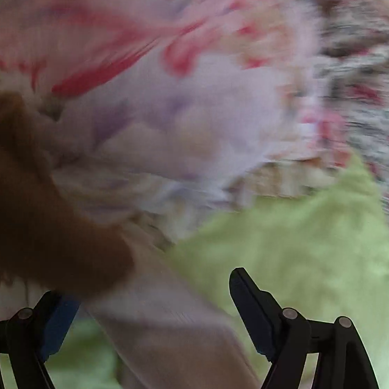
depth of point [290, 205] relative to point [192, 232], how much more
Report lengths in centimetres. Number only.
7.2
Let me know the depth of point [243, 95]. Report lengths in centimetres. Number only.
12.5
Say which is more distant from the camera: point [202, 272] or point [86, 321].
point [202, 272]
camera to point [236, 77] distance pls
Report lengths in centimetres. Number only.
11.8
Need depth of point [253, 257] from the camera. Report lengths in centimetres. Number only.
20.3
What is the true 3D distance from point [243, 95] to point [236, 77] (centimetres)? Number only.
1.3
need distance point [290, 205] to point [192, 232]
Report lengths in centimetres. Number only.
14.5
